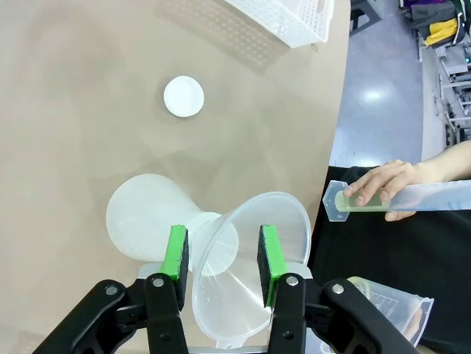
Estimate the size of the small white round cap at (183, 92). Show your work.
Actual span ≈ 5.6 cm
Edges: (183, 75), (183, 117)
Span in pixels = 117 - 75 = 42 px
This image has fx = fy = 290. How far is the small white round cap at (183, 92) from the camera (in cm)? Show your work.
Distance = focal length · actual span / span in pixels = 290 · 5.6 / 42 = 38.7 cm
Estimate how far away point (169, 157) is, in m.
0.368
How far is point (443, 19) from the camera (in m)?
2.194
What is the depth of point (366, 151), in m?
2.068
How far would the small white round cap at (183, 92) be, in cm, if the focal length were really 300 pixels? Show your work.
Distance = focal length · actual span / span in pixels = 300 · 5.6 / 42 = 40.0 cm
